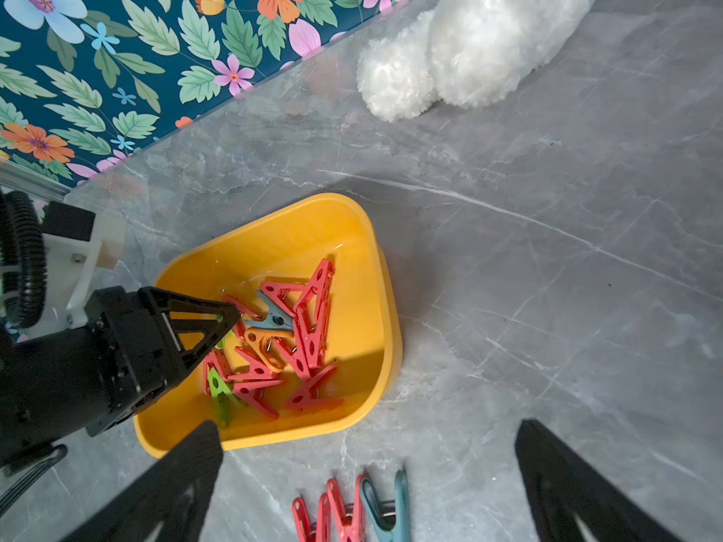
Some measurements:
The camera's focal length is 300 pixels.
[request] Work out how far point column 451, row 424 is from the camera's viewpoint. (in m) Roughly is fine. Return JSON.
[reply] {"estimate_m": 0.23}
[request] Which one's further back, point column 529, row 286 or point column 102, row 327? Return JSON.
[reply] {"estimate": "point column 529, row 286"}
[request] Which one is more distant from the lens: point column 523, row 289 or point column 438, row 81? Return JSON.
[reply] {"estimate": "point column 523, row 289"}
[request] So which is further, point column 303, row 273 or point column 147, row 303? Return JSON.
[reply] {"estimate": "point column 303, row 273"}
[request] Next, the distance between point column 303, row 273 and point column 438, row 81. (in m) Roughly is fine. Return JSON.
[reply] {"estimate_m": 0.19}
